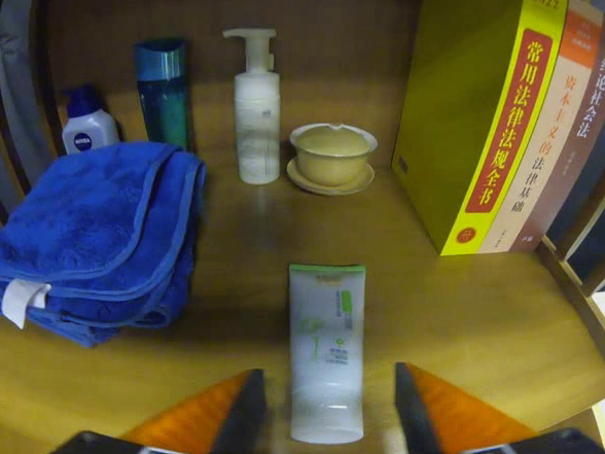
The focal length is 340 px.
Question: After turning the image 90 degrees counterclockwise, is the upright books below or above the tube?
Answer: above

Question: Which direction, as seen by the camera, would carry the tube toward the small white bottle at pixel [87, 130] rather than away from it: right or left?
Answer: left

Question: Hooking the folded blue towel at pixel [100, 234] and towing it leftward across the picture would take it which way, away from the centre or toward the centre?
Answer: away from the centre

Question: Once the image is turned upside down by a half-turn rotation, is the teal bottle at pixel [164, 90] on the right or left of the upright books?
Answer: right

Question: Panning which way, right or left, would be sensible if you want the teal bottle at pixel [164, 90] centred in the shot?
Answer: left

